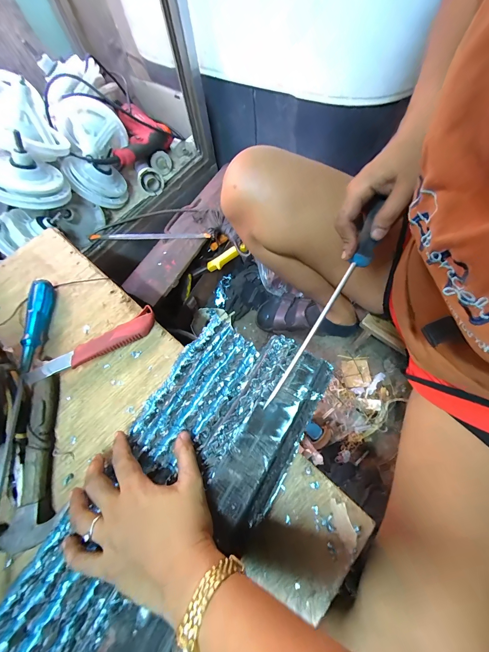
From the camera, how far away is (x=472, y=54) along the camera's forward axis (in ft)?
0.562

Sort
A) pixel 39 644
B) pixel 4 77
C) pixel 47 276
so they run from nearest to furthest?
pixel 39 644, pixel 47 276, pixel 4 77

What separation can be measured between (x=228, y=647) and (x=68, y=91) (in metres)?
0.870

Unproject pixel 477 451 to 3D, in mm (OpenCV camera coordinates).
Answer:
(327, 176, 371)

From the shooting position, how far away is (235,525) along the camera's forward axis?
9.80 inches

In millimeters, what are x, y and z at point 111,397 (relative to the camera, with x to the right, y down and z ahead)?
(-171, 92, 340)

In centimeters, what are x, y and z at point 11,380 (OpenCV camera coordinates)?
(-29.1, 6.8, 33.0)

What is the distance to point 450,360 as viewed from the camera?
0.318 metres

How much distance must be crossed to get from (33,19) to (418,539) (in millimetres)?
1224

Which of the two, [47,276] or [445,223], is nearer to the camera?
[445,223]

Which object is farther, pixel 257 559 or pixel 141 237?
pixel 141 237

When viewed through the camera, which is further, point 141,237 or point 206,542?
point 141,237

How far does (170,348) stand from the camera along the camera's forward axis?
1.195 ft

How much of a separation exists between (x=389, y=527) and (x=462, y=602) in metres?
0.082

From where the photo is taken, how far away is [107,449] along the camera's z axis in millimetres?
315

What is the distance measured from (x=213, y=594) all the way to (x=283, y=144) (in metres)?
0.804

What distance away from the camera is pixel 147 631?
215 mm

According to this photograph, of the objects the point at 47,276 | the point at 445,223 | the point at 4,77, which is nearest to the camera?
the point at 445,223

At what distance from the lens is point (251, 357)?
33.9cm

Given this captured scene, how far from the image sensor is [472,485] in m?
0.348

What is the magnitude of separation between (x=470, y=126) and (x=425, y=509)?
41.0 centimetres

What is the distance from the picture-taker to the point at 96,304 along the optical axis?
395 millimetres

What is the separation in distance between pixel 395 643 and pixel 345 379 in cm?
43.5
